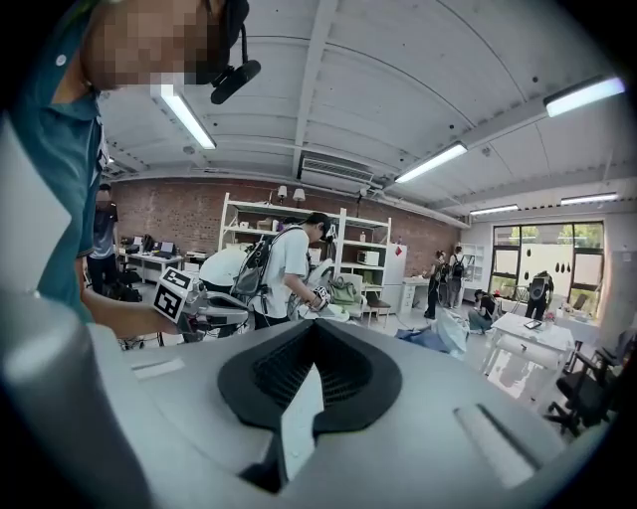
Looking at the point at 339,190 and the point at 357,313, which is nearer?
the point at 357,313

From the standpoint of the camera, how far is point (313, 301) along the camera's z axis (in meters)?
1.026

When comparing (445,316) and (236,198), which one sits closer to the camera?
(445,316)

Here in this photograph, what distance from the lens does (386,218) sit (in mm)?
3543

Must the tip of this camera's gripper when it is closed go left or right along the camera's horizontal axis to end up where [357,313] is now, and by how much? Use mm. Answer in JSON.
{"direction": "right", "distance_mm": 578}

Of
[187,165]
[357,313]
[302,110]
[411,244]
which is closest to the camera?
[302,110]

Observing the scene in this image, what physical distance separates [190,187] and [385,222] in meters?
4.646

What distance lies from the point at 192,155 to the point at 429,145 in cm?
411.7

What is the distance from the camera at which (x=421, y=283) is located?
318.0 cm

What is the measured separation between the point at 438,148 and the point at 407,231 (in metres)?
2.398

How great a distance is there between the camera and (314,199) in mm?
3170

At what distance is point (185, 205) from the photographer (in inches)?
102.17

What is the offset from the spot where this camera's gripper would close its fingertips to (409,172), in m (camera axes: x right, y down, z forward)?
(1.350, -1.187, 1.774)

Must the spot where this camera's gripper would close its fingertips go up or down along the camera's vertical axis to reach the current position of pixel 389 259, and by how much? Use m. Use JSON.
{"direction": "down", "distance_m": 0.163}

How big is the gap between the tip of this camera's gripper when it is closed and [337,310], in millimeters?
1433

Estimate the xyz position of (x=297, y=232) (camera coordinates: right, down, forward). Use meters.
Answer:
(-0.144, -0.116, 1.008)

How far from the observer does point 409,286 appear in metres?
3.076

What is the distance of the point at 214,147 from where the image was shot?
163.2 cm

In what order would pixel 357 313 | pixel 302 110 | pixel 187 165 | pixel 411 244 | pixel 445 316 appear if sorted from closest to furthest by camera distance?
pixel 445 316 → pixel 302 110 → pixel 357 313 → pixel 187 165 → pixel 411 244

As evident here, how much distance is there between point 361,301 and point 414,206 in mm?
2663

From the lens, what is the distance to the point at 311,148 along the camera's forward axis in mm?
1980

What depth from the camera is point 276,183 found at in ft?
9.883

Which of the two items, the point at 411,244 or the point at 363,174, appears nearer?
the point at 363,174

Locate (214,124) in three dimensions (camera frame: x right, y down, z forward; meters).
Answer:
(-1.534, -1.842, 1.568)

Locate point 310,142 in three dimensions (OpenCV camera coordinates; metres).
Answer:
(-0.133, -1.704, 2.108)

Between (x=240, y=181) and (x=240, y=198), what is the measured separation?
0.379 metres

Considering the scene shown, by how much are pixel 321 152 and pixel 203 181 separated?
8.608 ft
